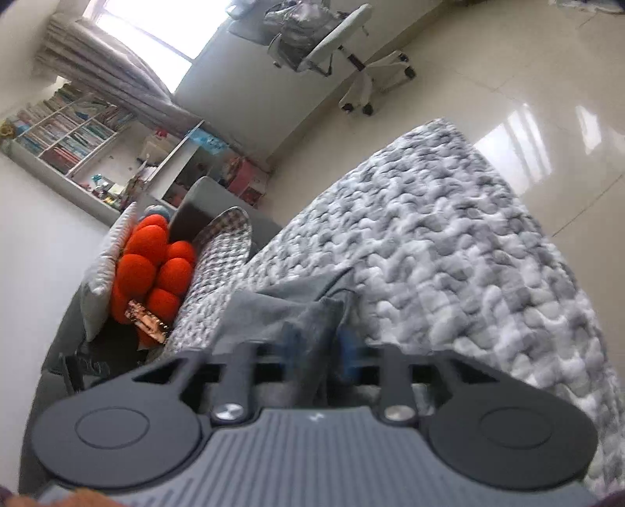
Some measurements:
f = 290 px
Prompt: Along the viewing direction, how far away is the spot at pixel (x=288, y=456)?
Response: around 41 mm

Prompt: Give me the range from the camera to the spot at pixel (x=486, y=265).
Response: around 167 mm

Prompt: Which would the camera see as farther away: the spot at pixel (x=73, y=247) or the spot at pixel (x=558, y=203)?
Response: the spot at pixel (x=73, y=247)

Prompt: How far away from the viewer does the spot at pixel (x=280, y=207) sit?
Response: around 1765 mm

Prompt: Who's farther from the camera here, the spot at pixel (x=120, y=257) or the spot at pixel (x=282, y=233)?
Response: the spot at pixel (x=120, y=257)

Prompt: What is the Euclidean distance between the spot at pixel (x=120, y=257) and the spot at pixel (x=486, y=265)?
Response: around 958 mm

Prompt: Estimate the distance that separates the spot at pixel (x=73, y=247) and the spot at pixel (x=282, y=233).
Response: around 1493 mm

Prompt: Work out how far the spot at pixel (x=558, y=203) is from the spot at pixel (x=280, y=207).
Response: around 1512 mm

